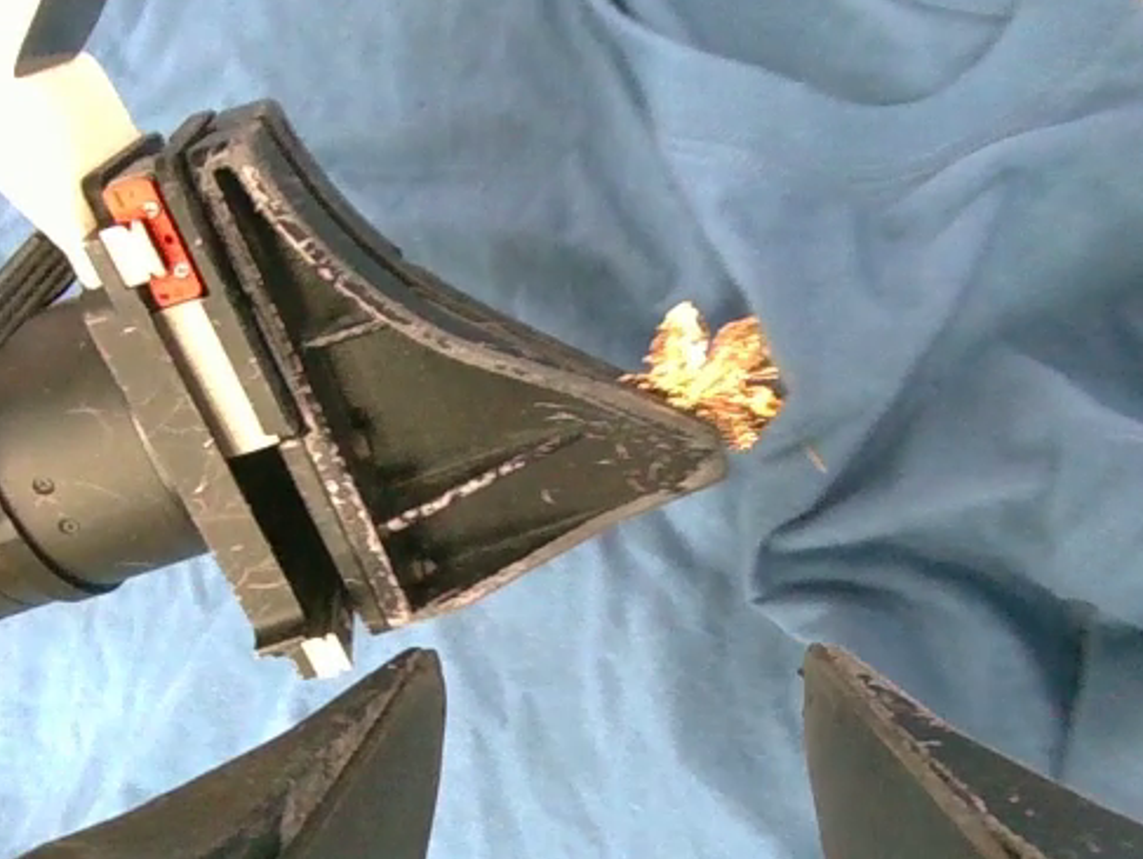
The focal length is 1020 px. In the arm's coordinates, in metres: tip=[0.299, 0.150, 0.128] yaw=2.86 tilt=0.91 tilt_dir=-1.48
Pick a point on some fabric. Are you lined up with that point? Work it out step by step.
Fabric: pixel (869, 151)
Where the gripper would land if lowered vertically: (806, 599)
Offset right in the picture ≈ 0.009 m
Offset up in the picture ≈ 0.110 m
Picture right, in the arm's axes = (cos(yaw), sin(yaw)) = (cos(2.86), sin(2.86)) = (-0.961, 0.278)
Picture up, in the arm's axes = (-sin(yaw), cos(yaw)) = (-0.278, -0.961)
Move = offset right × picture right + offset up × picture up = 0.009 × (-0.961, 0.278) + 0.110 × (-0.278, -0.961) = (-0.039, -0.103) m
Goal = tip + move = (0.299, 0.150) + (-0.039, -0.103) = (0.260, 0.047) m
Length of the move = √((-0.039)² + (-0.103)²) = 0.110 m
Lined up (within 0.02 m)? 0.110 ≥ 0.02, so no
